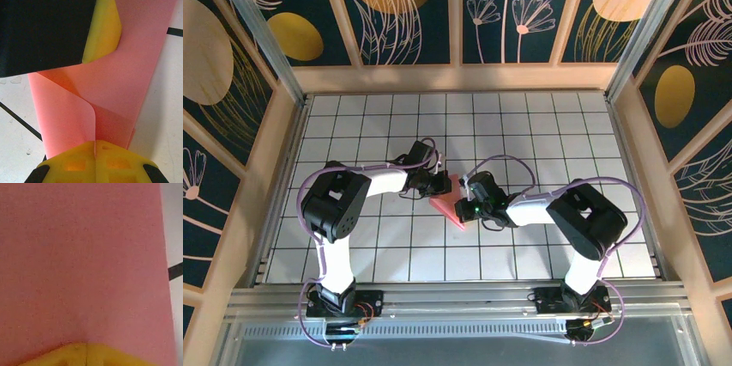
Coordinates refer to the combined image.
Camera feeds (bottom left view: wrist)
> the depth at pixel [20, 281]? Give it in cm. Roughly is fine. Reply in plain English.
The estimated depth of pixel [20, 281] from the camera is 8 centimetres.
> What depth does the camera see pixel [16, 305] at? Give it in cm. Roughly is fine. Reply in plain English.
Pixel [16, 305] sits 8 centimetres from the camera.
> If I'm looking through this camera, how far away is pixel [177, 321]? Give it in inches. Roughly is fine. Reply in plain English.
The camera is separated from pixel [177, 321] by 5 inches.
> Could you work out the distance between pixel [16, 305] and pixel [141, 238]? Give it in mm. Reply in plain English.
The real-world distance between pixel [16, 305] and pixel [141, 238] is approximately 38 millimetres.
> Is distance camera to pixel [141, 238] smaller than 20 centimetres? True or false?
true
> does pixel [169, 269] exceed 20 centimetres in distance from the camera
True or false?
false
